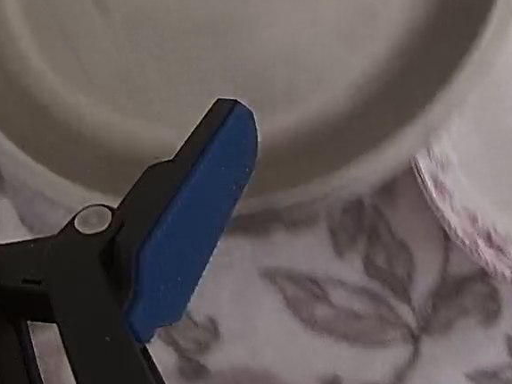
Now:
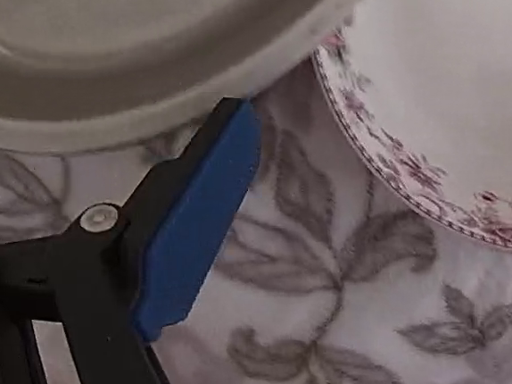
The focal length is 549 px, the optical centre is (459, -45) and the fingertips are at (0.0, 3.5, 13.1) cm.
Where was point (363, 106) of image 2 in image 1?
[444, 186]
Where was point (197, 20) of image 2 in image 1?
[298, 118]
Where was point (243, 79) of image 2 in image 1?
[355, 177]
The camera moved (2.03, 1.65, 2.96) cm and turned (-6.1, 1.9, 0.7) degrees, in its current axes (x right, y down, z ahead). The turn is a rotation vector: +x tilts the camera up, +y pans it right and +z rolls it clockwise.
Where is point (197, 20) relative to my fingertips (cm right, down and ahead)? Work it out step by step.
Match in image 1: (298, 118)
Lens distortion: too large to triangulate
Depth ≈ 14.9 cm
Right of the camera ≈ -7.8 cm
Down from the camera ≈ 1.9 cm
Offset = (right, down, depth) - fingertips = (-7.8, 1.9, 14.9) - (0.0, 3.5, 13.1) = (-7.8, -1.6, 1.8) cm
Is that point where the fingertips would close? no
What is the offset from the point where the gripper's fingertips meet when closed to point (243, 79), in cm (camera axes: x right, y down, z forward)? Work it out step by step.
Match in image 1: (355, 177)
Lens distortion: too large to triangulate
Depth ≈ 11.7 cm
Right of the camera ≈ -5.0 cm
Down from the camera ≈ 2.8 cm
Offset = (right, down, depth) - fingertips = (-5.0, 2.8, 11.7) - (0.0, 3.5, 13.1) = (-5.0, -0.7, -1.4) cm
Is that point where the fingertips would close? maybe
